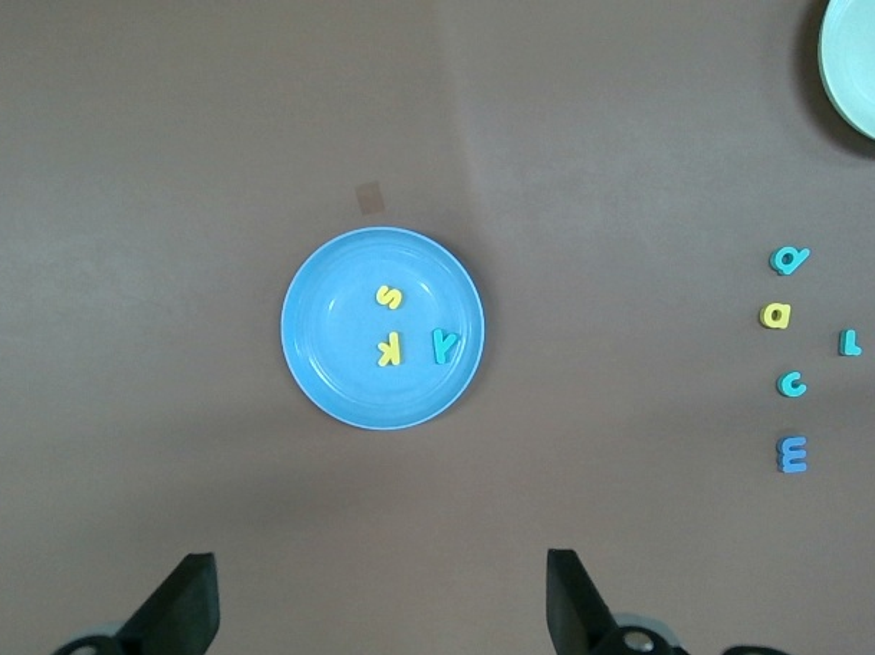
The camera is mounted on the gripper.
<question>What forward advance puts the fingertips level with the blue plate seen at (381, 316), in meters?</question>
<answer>It's 0.401m.</answer>
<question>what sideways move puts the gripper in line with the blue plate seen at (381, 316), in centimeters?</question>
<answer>Something like 2.9cm left.</answer>
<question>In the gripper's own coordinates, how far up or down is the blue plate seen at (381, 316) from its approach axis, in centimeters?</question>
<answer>It's 6.2cm up in the gripper's frame.</answer>
